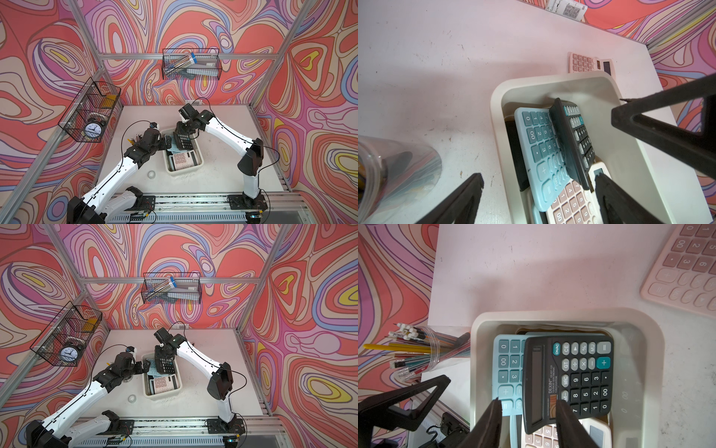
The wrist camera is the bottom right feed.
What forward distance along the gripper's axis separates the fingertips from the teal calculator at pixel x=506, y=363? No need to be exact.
Approx. 0.08 m.
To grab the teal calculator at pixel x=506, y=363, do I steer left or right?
Looks like left.
